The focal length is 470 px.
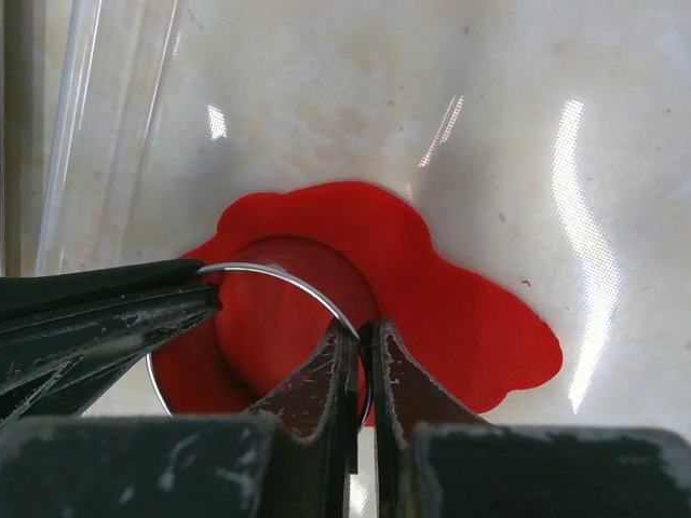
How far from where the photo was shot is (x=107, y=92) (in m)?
0.165

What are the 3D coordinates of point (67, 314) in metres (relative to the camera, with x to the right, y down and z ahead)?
(-0.064, 0.013, 0.111)

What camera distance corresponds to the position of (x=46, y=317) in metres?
0.108

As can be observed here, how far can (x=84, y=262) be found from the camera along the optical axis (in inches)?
7.45

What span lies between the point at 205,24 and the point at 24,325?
0.101 metres

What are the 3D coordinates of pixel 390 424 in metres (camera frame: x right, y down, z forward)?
(0.007, 0.025, 0.069)

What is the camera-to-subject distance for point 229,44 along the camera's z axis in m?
0.148

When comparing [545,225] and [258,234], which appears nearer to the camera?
[545,225]

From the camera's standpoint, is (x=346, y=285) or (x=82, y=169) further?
(x=82, y=169)

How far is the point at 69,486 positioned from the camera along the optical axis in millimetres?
32

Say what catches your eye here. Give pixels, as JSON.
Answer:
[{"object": "metal ring", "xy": [266, 270]}]

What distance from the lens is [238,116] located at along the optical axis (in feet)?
0.506

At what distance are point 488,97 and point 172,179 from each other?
109 mm

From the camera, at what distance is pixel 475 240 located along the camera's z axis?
0.143 meters

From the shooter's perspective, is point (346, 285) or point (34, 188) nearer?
point (346, 285)

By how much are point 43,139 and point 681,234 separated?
216mm

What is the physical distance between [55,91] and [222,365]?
0.114m

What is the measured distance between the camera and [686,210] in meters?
0.123
